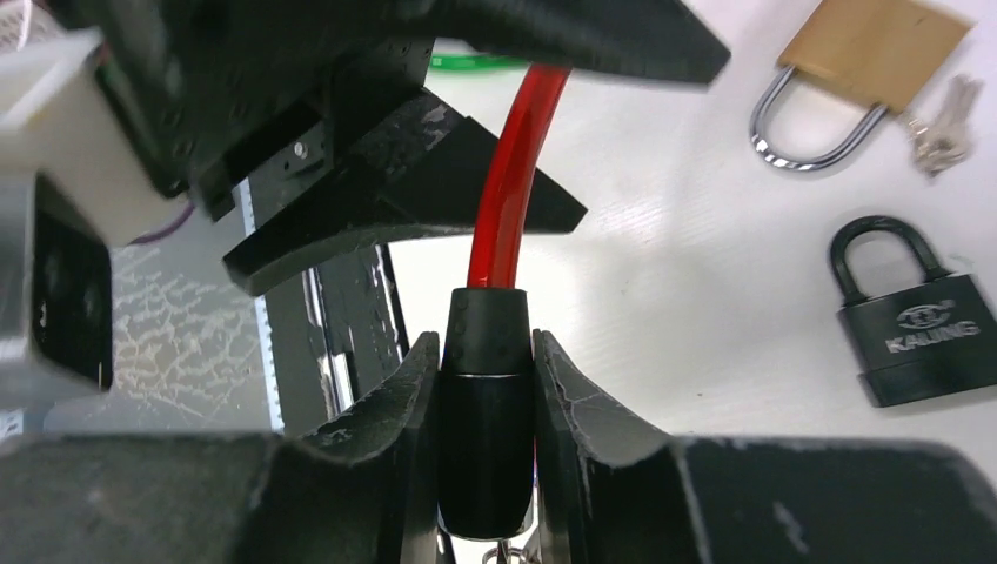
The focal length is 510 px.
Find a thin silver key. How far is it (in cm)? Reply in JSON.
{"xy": [943, 141], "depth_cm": 24.9}
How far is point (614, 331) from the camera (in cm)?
30.2
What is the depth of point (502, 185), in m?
0.137
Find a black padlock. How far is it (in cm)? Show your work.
Position in the image: (922, 329)
Edge pixels: (897, 220), (933, 396)
Size in the image = √((933 - 897)² + (396 - 220)²) = 180 px
Actual size ≈ 8.4 cm
Depth = focal length · actual size / size in the image = 510 · 8.4 / 180 = 23.8 cm
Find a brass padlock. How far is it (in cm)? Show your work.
Position in the image: (870, 46)
Edge pixels: (797, 34), (895, 113)
Size in the image = √((895 - 797)² + (113 - 34)²) = 126 px
Actual size ≈ 6.5 cm
Depth = focal length · actual size / size in the image = 510 · 6.5 / 126 = 26.3 cm
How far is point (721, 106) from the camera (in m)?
0.297
